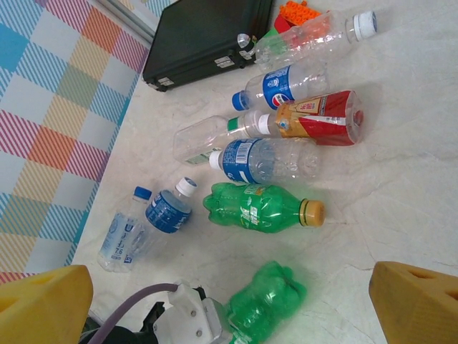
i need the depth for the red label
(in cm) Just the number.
32.5
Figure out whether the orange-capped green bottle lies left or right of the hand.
right
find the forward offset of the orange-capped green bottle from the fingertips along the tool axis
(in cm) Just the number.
21.5
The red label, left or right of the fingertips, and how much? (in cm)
10.5 right
